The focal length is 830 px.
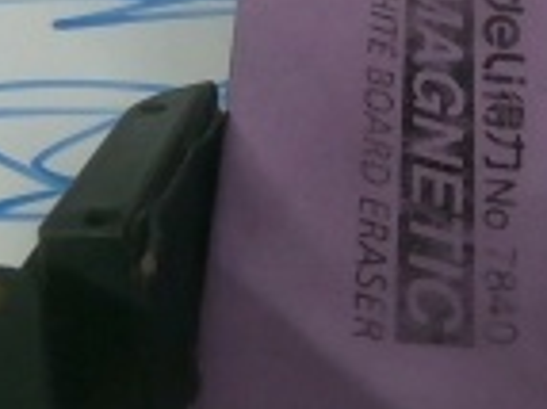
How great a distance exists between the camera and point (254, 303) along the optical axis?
85 millimetres

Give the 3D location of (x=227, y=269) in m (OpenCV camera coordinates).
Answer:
(-0.004, 0.006, 0.086)

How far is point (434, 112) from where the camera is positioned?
0.290 feet

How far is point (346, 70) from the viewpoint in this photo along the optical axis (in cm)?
9.0

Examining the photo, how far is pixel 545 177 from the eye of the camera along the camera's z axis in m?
0.087

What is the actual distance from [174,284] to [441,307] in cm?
2.6

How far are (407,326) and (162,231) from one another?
0.086 ft

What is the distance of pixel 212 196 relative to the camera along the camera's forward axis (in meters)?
0.089

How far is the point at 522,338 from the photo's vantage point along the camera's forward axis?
0.083 meters

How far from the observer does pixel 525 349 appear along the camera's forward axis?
8.2 cm

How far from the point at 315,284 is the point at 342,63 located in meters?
0.024

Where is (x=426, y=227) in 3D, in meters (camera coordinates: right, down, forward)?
(0.016, 0.002, 0.086)

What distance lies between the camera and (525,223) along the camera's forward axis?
0.280 ft

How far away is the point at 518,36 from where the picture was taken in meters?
0.090

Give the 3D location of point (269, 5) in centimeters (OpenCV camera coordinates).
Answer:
(0.0, -2.2, 9.2)

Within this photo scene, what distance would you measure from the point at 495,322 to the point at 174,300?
32mm

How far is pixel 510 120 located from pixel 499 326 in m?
0.022
